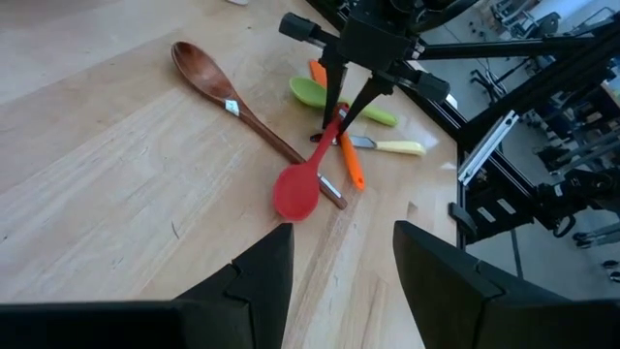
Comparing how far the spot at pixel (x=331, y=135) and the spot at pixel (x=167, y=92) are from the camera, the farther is the spot at pixel (x=331, y=135).
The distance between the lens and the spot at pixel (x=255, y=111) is 32.5 cm.
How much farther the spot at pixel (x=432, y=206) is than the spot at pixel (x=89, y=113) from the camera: 20.6 cm.
